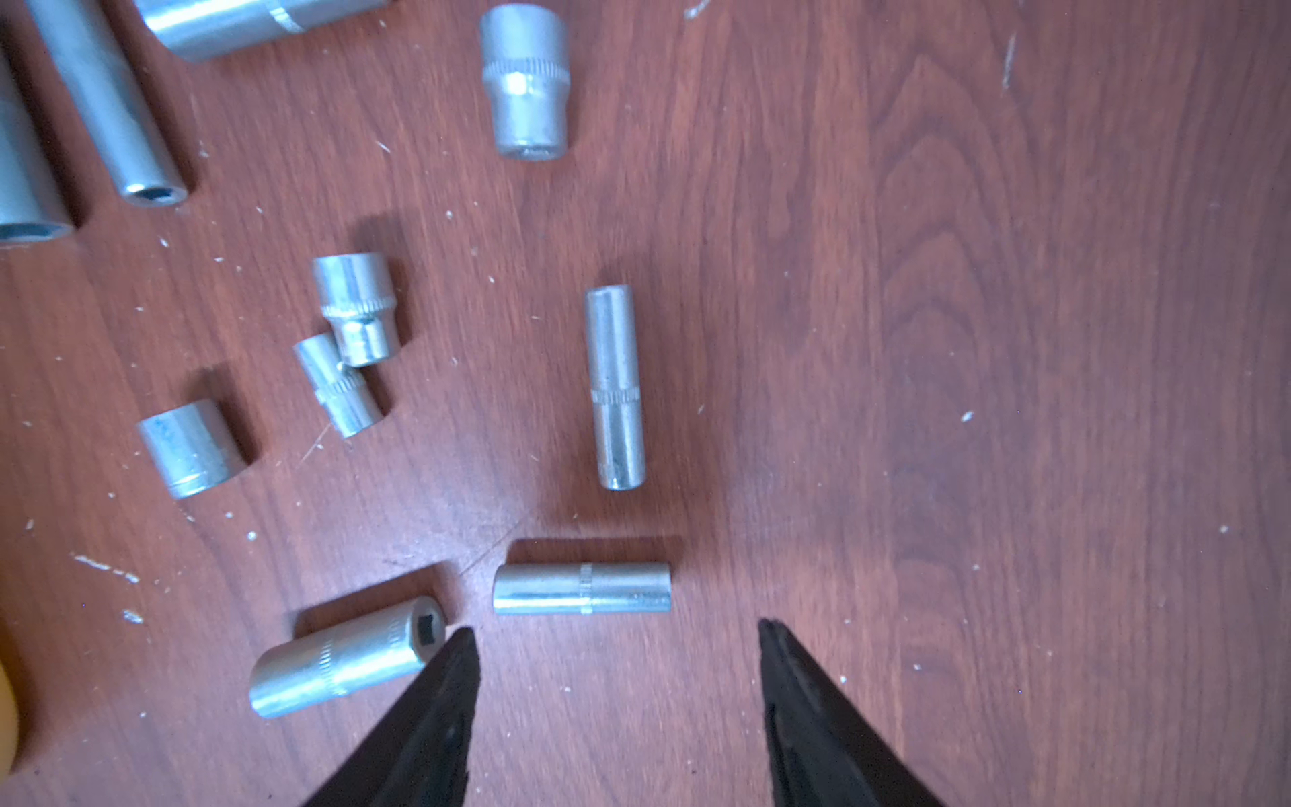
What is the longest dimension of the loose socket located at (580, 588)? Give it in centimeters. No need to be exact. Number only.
5
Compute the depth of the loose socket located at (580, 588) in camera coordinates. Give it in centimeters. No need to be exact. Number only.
12
